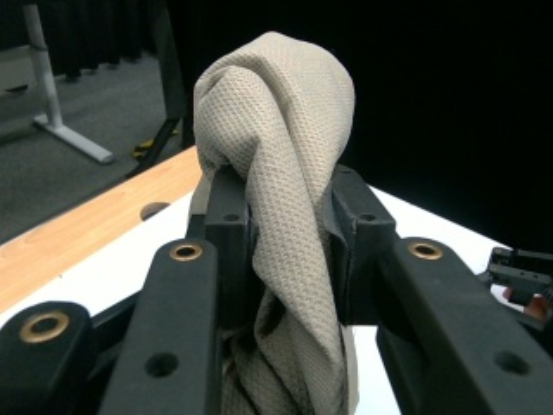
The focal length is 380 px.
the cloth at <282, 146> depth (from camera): 9 cm
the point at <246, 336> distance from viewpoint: 10 cm
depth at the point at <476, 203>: 80 cm
